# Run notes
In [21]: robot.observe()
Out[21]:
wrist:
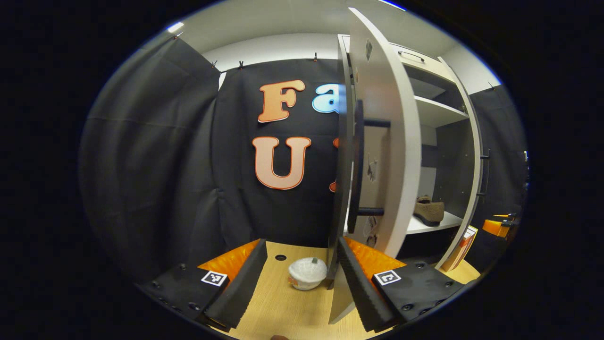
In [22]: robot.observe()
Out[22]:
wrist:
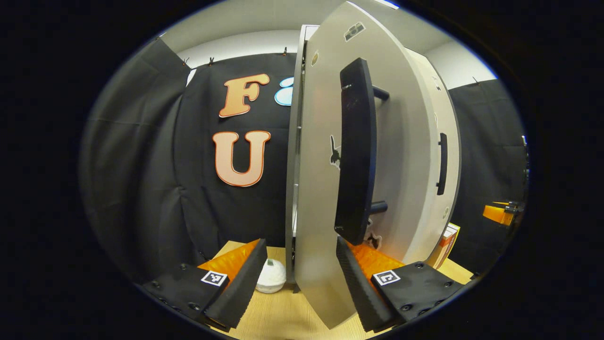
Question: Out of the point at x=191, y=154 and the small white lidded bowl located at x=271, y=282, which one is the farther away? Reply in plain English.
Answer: Given the point at x=191, y=154 and the small white lidded bowl located at x=271, y=282, the farther one from the lens is the point at x=191, y=154.

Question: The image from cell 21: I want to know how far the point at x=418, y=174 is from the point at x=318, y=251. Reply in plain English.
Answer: From the point at x=418, y=174 to the point at x=318, y=251 it is 82.3 cm.

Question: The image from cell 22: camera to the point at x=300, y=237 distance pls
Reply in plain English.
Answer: The photo places the point at x=300, y=237 at a depth of 31.6 cm.

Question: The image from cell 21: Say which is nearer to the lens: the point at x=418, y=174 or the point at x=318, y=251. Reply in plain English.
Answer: Of the point at x=418, y=174 and the point at x=318, y=251, the shallower in depth is the point at x=418, y=174.

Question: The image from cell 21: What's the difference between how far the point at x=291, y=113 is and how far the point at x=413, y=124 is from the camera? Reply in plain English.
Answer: From the viewpoint, the point at x=291, y=113 is farther than the point at x=413, y=124 by approximately 70.1 cm.

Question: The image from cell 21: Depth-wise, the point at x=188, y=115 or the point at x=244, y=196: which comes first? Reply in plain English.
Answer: Measured from the camera, the closer of the point at x=188, y=115 and the point at x=244, y=196 is the point at x=188, y=115.

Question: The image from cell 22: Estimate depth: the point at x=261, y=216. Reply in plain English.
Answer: Measured from the camera, the point at x=261, y=216 is 78.3 cm away.

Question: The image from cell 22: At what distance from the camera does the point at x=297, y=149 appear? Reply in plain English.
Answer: Measured from the camera, the point at x=297, y=149 is 31.9 cm away.

